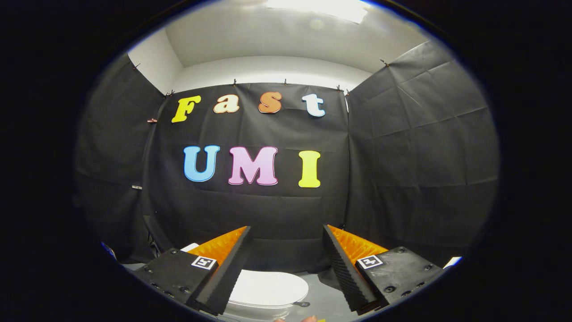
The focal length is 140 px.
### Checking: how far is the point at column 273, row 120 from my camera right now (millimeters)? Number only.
1091

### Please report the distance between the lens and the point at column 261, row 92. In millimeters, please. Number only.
1126

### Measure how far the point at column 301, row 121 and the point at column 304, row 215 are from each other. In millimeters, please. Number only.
813

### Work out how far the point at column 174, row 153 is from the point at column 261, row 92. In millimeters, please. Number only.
983

